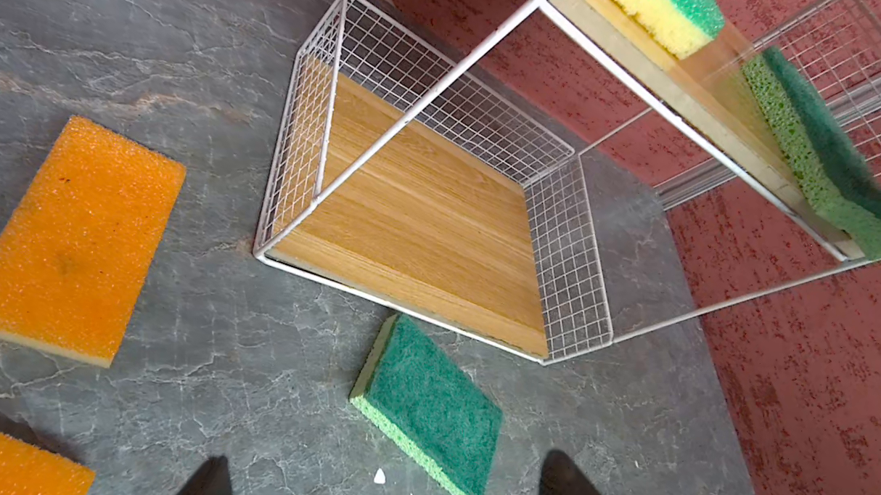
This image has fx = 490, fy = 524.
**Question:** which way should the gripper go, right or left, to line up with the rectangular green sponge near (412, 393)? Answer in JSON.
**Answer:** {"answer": "right"}

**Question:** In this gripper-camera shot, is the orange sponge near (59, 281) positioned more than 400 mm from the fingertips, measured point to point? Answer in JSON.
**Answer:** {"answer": false}

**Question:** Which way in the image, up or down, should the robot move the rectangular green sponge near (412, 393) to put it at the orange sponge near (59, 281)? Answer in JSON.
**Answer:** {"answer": "up"}

